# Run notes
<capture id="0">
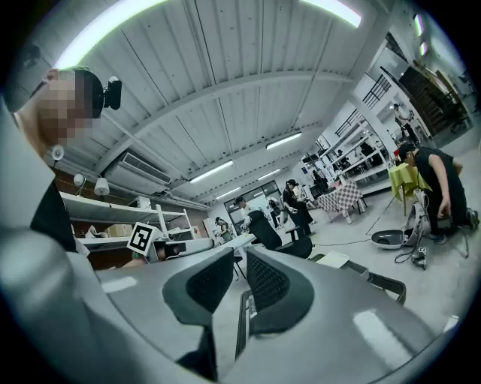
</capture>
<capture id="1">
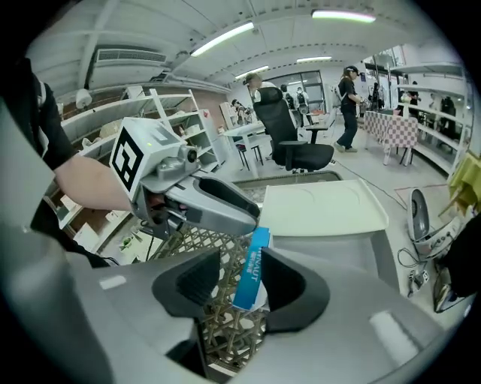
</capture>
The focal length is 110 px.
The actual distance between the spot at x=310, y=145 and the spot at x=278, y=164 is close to 0.43 meters.
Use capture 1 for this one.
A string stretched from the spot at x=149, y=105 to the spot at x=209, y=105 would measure 2.69 meters.
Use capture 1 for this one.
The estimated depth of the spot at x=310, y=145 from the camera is 1.08 meters.
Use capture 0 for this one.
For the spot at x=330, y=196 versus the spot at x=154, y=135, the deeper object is the spot at x=330, y=196.
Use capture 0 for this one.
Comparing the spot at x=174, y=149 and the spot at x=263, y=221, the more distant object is the spot at x=174, y=149.
